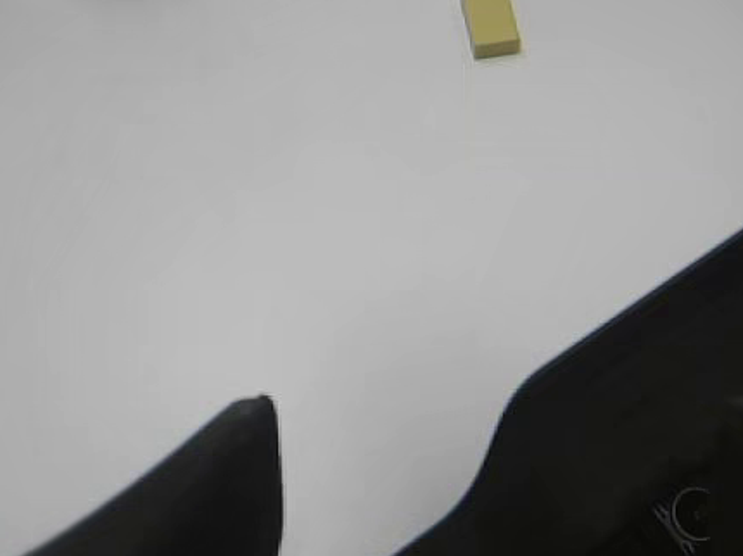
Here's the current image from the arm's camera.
Query: Along the gripper's pointing direction, how far is the fingertip plane from the eraser?
Result: 11.2 inches
Query: Tell me if the tool tip is pointed at the eraser with no more than 0.53 inches of miss.
Result: no
